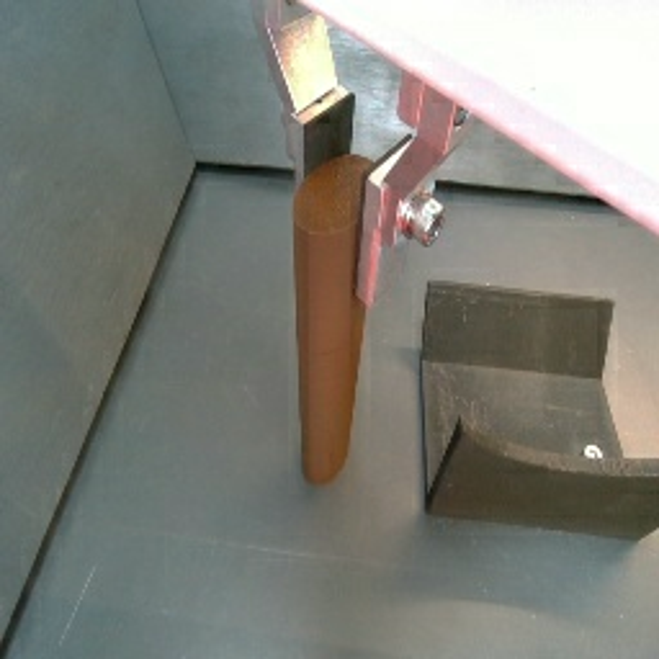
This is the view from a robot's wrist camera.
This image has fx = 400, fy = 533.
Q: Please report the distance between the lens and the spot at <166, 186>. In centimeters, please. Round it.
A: 34
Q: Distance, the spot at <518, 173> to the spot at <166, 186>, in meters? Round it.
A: 0.31
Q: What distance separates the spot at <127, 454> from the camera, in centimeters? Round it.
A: 25
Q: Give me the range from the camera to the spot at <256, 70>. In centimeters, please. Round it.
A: 36
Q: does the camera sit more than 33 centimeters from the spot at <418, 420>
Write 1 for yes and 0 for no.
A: 0
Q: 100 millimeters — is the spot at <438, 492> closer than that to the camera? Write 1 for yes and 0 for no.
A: 0
